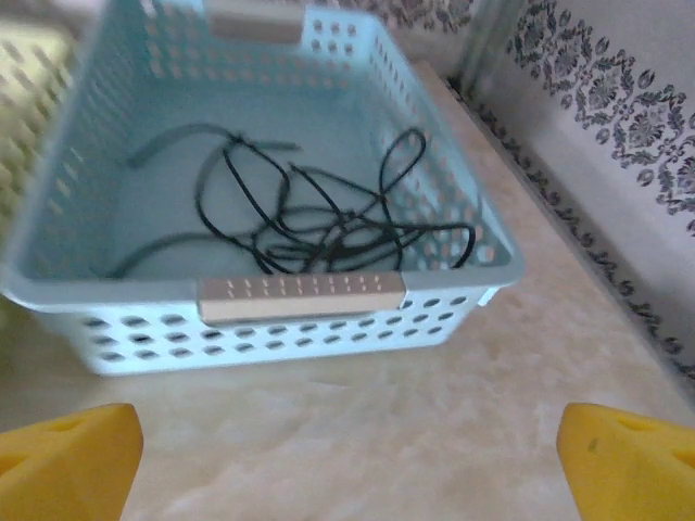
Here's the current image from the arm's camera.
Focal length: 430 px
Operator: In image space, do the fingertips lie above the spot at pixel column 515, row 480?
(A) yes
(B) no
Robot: A
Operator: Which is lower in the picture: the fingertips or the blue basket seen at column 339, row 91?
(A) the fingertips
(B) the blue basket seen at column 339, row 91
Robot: A
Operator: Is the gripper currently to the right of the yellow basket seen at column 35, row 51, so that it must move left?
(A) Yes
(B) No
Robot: A
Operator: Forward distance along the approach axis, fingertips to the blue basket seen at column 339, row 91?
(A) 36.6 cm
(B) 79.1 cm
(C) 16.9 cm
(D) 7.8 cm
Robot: A
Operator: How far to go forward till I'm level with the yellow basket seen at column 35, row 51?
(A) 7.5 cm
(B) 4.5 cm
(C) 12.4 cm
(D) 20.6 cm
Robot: D
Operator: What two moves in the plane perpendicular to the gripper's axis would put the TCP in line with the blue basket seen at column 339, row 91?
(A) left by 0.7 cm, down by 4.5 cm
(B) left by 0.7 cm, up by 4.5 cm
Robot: B
